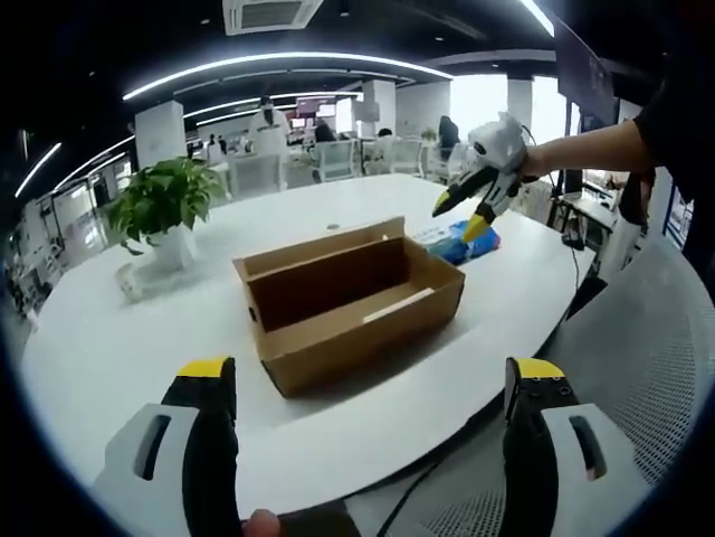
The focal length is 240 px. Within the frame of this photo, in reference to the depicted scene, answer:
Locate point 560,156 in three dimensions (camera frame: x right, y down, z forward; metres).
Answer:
(0.297, -0.161, 0.249)

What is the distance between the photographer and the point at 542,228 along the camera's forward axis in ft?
2.267

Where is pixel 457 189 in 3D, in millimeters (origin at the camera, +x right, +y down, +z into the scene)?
(143, -113, 351)

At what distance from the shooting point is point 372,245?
0.408 meters

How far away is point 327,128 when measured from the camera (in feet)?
8.699

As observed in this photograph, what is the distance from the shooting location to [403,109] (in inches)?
239.71

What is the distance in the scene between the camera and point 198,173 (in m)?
0.497

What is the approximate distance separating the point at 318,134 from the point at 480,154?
114.47 inches

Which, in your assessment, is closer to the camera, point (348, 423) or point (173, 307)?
point (348, 423)

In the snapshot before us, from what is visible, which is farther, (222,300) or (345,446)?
(222,300)

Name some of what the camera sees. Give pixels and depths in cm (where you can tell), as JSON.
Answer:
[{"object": "potted plant", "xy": [162, 201]}, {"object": "white table", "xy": [112, 358]}, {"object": "open brown shoe box", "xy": [346, 297], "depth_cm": 41.5}]

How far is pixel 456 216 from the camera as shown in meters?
0.759

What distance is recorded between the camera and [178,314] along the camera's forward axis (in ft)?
1.199

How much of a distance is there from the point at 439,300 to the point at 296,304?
22.1 centimetres

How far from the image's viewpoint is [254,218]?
2.610 feet

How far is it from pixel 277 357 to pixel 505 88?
5.944m

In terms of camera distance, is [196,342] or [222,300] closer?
[196,342]

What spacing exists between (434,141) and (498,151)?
15.454ft
